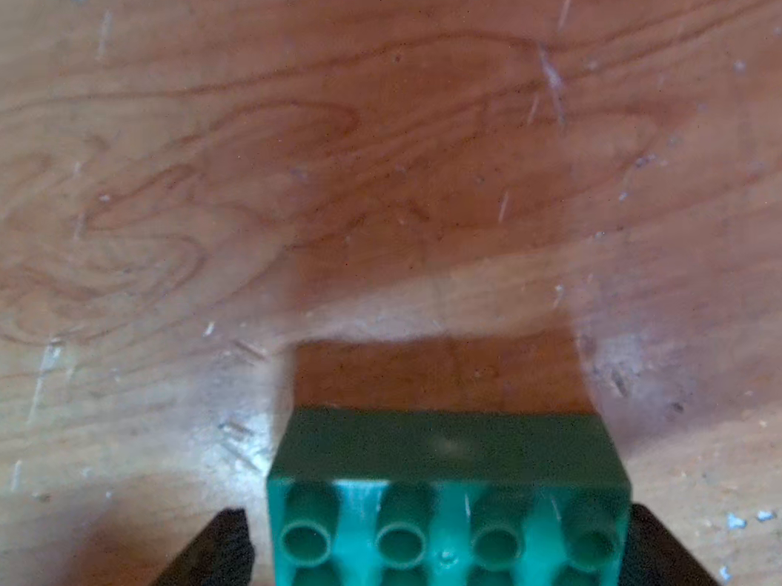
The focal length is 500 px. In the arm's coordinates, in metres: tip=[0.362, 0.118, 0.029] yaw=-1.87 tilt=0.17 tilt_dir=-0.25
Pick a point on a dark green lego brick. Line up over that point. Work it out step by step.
Dark green lego brick: pixel (451, 556)
Going straight down, the gripper lands at: (439, 536)
Error right in the picture ≈ 0.002 m
Error up in the picture ≈ 0.001 m
Picture right, in the arm's axes = (cos(yaw), sin(yaw)) = (cos(-1.87), sin(-1.87)) = (-0.295, -0.956)
Picture up, in the arm's axes = (-sin(yaw), cos(yaw)) = (0.956, -0.295)
Move = error right · picture right + error up · picture up = 0.002 · (-0.295, -0.956) + 0.001 · (0.956, -0.295) = (0.000, -0.002) m
Target = tip + move = (0.362, 0.118) + (0.000, -0.002) = (0.362, 0.116) m
Distance to move = √(0.000² + (-0.002)²) = 0.002 m
Lined up before the move (within 0.02 m)? 0.002 < 0.02, so yes
